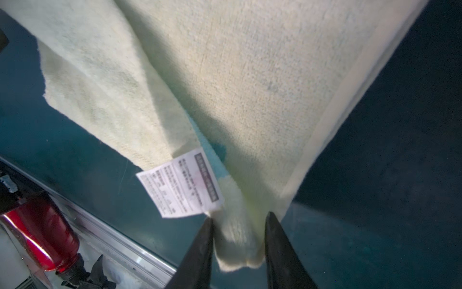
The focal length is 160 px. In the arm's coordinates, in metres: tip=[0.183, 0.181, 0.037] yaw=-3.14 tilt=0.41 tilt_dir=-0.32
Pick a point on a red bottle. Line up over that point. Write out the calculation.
Red bottle: at (38, 235)
Spot straight below the gripper: (229, 228)
Gap right in the picture: about -0.286 m
Gap up in the picture: about -0.120 m
Picture right, in the arm's axes = (cos(yaw), sin(yaw)) = (cos(-3.14), sin(-3.14)) = (-1.000, -0.002)
Picture up, in the arm's axes = (-sin(yaw), cos(yaw)) = (0.002, -1.000)
Move = gap right * picture right + gap up * picture up = -0.286 * (-1.000, -0.002) + (-0.120) * (0.002, -1.000) = (0.286, 0.121) m
Goal = tip + move = (0.183, 0.181) + (0.286, 0.121) = (0.469, 0.302) m
Length of the move = sqrt(0.286^2 + 0.121^2) = 0.311 m
Lined up before moving (within 0.02 m)? 0.311 >= 0.02, so no
